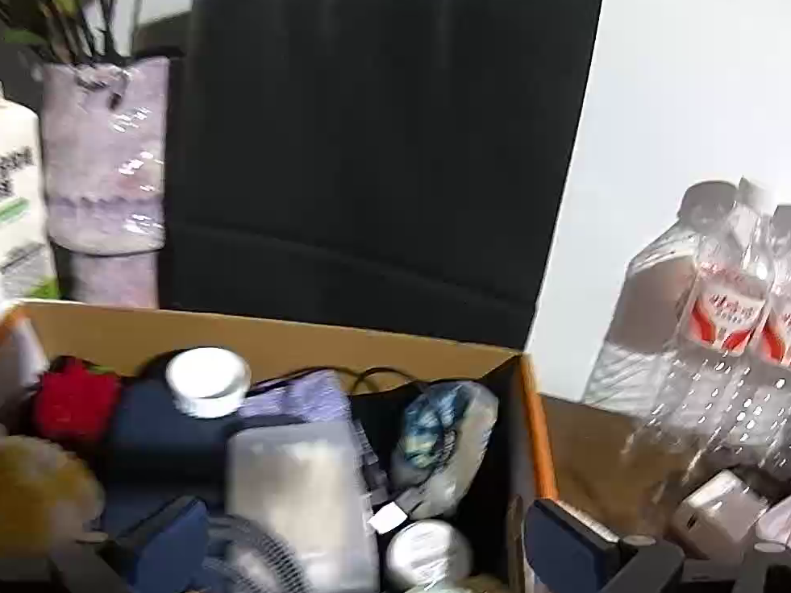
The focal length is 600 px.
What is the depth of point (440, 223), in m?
0.342
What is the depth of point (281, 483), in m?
0.263
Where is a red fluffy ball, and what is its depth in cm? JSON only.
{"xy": [77, 399], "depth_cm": 31.4}
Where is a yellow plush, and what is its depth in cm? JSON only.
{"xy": [35, 487], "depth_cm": 20.4}
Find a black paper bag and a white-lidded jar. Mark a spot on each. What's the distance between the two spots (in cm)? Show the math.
Black paper bag: at (368, 130), depth ~ 33.3 cm
White-lidded jar: at (208, 381), depth ~ 30.5 cm
Offset across the image ~ 16.8 cm
Depth offset = 33.3 - 30.5 = 2.8 cm
Total distance = sqrt(offset across the image**2 + depth offset**2) = sqrt(16.8**2 + 2.8**2) = 17.0 cm
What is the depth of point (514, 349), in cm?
36.0
